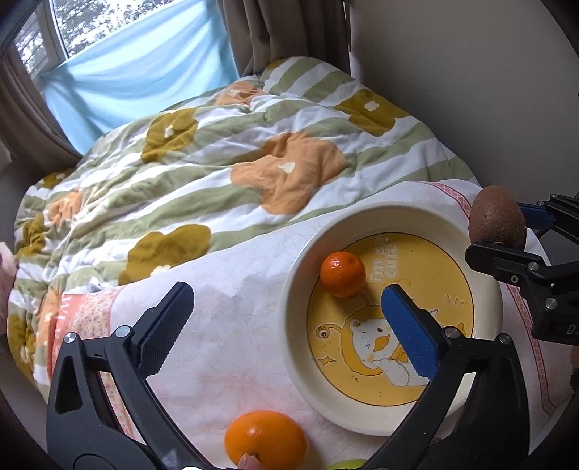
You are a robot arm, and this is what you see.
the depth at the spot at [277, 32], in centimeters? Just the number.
69.6
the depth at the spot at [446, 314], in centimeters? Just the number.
15.0
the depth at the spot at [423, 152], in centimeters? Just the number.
45.6
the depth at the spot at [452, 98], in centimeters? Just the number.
54.3
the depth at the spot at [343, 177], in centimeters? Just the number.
50.4
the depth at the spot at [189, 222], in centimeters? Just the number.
48.0
